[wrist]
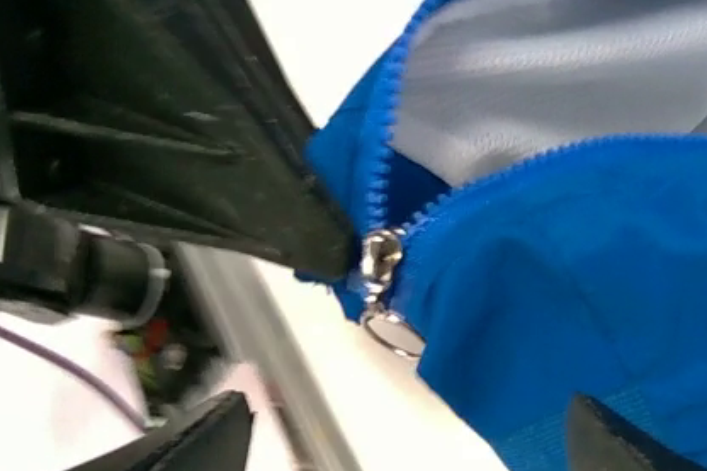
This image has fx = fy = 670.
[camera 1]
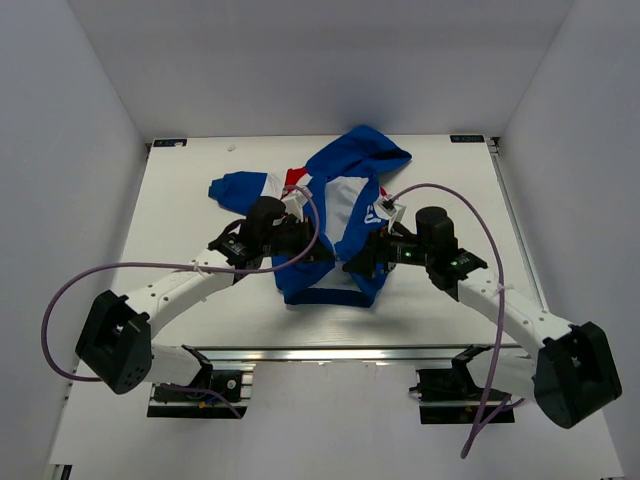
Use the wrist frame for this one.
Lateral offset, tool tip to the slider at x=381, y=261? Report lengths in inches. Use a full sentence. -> The left-right offset of the slider at x=381, y=261 with respect to the end effector is 0.3 inches left.
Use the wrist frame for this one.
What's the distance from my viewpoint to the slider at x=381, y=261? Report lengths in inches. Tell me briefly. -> The slider at x=381, y=261 is at a depth of 6.2 inches.
